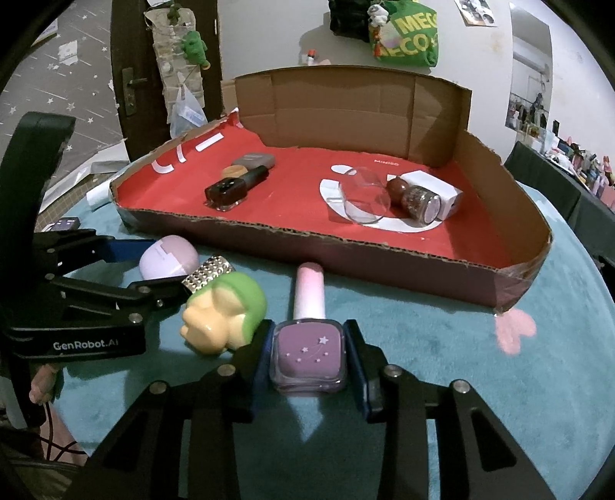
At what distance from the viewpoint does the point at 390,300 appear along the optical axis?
14.1cm

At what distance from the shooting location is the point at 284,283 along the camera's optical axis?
0.503 feet

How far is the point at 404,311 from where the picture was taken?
13.5cm

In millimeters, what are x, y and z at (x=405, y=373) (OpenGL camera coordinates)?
(35, -38, -73)

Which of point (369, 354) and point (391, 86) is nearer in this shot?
point (369, 354)

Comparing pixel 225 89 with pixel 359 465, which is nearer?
pixel 359 465

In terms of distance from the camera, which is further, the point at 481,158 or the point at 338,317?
the point at 481,158

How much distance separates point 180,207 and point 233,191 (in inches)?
2.70

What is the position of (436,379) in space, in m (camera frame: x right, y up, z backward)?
(0.068, -0.060, -0.102)

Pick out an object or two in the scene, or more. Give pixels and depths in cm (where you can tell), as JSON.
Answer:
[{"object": "clear glass", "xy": [363, 196]}, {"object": "purple nail polish bottle", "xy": [307, 356], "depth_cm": 9.9}]

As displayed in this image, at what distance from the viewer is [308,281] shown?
135mm

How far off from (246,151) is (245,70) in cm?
133.5

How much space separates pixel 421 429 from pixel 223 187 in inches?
9.13

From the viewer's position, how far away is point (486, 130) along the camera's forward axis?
84.8cm

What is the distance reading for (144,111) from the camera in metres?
0.754

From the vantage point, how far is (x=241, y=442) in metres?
0.084

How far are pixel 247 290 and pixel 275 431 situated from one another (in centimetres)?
6.9

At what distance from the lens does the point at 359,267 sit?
138 millimetres
